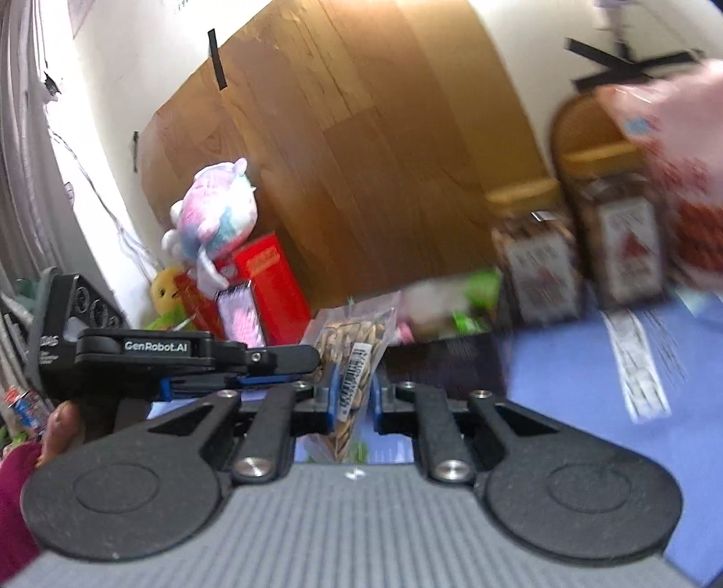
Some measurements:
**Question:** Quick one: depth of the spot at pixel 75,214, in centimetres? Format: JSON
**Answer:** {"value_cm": 62.9}

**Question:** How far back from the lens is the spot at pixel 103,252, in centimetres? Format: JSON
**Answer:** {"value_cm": 69.3}

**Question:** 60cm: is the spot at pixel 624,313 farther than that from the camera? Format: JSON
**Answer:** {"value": false}

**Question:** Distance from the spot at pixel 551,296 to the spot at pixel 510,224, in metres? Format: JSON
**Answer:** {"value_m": 0.088}

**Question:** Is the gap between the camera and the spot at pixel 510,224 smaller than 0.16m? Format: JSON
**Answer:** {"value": false}

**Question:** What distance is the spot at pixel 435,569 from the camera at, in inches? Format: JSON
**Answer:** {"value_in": 1.3}

